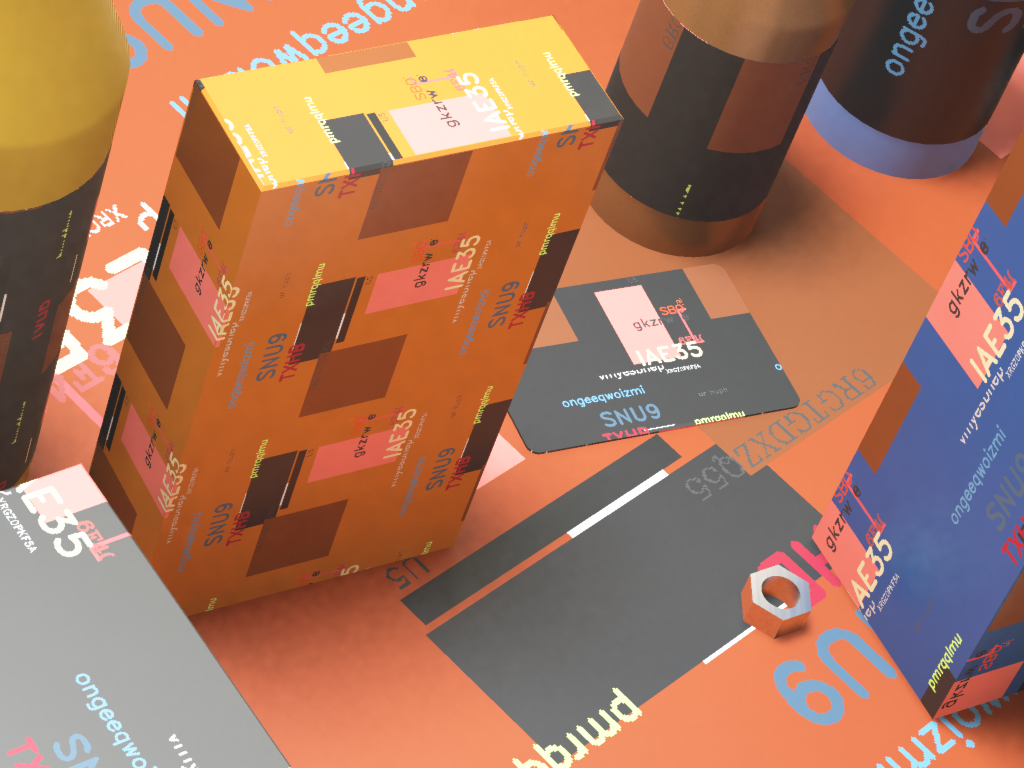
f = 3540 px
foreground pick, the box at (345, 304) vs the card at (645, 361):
The box.
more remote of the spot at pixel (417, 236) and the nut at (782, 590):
The nut at (782, 590).
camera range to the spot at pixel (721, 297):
1001 millimeters.
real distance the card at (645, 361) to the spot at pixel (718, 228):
51 millimeters.
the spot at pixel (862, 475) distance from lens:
923 millimeters.
